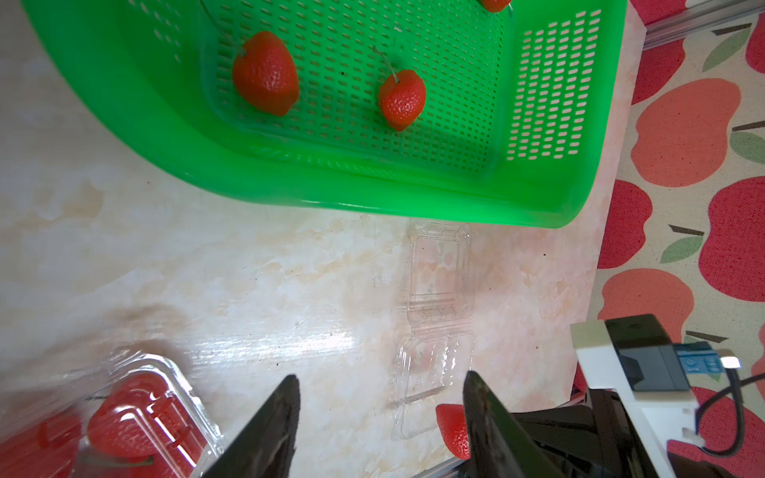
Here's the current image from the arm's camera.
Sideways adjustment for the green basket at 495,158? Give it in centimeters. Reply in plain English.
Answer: The left-right offset of the green basket at 495,158 with respect to the end effector is 14.0 centimeters right.
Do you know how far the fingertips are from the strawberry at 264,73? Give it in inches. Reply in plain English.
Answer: The strawberry at 264,73 lies roughly 6.6 inches from the fingertips.
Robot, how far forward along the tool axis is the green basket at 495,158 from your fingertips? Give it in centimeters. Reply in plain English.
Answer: Depth-wise, along the approach, the green basket at 495,158 lies in front of the fingers by 26.2 centimeters.
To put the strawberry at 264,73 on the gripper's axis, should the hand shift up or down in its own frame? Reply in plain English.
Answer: In gripper coordinates, the vertical direction toward the strawberry at 264,73 is up.
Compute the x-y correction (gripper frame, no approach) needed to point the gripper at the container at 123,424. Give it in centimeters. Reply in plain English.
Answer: To line the gripper up with the container at 123,424 in its own frame, it should move 13.8 centimeters left and 6.3 centimeters down.
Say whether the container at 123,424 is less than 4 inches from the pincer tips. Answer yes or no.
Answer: No.
